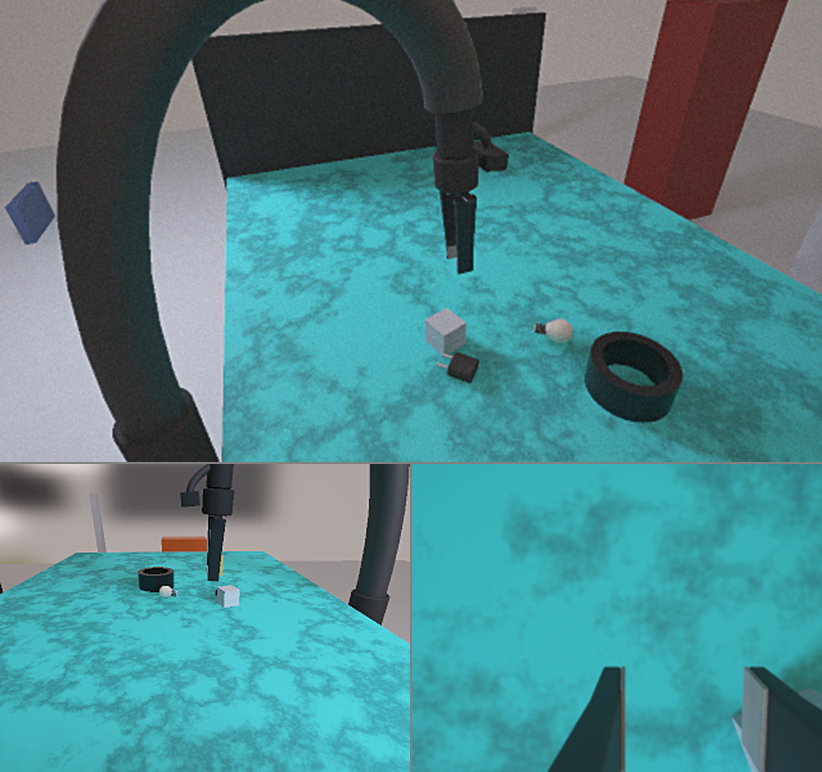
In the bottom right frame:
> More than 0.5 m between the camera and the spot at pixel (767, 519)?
No.
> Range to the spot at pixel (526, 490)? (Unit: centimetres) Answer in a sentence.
The spot at pixel (526, 490) is at a depth of 22.5 cm.
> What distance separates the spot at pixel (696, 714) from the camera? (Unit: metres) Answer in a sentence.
From the viewpoint of this photo, the spot at pixel (696, 714) is 0.239 m away.
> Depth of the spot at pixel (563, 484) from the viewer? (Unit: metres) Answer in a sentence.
Along the camera's viewing axis, the spot at pixel (563, 484) is 0.225 m out.
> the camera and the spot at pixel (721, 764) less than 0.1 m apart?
No.
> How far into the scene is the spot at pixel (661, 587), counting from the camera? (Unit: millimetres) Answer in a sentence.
The spot at pixel (661, 587) appears at a camera distance of 231 mm.
